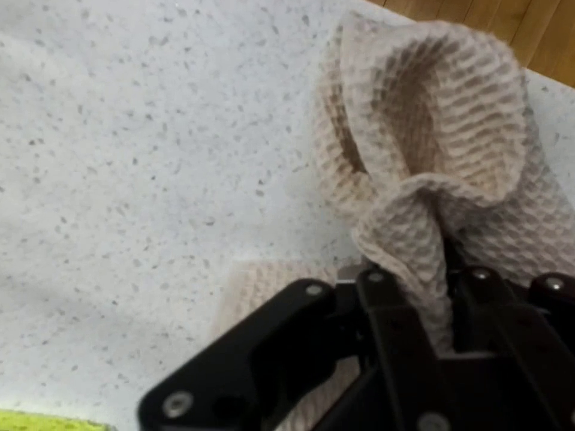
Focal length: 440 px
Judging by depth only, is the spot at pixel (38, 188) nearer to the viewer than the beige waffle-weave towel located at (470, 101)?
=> No
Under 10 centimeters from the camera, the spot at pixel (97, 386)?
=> No
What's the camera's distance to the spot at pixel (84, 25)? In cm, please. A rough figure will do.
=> 16
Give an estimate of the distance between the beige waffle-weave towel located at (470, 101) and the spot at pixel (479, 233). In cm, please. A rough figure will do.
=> 5
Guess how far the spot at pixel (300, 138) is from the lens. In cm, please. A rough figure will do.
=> 17
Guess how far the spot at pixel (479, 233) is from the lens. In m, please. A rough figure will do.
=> 0.15
